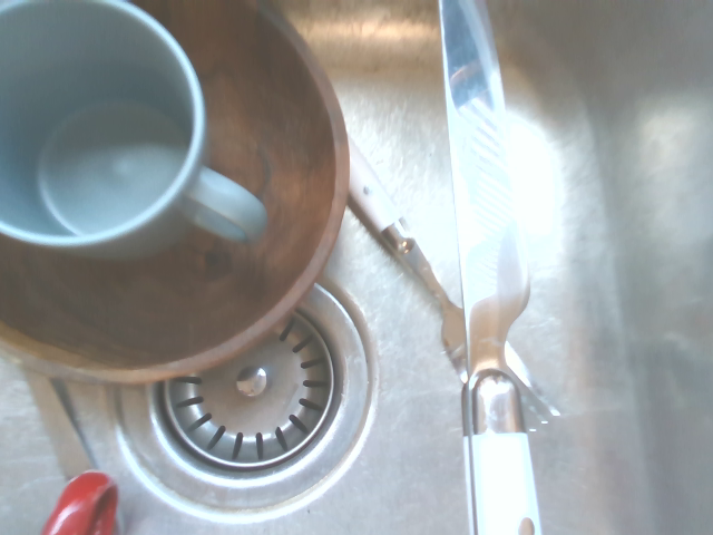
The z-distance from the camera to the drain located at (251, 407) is 13 in.
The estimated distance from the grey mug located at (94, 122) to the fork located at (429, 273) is 6 in.
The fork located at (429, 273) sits 13 in from the camera.
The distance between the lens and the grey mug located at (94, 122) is 12 in.
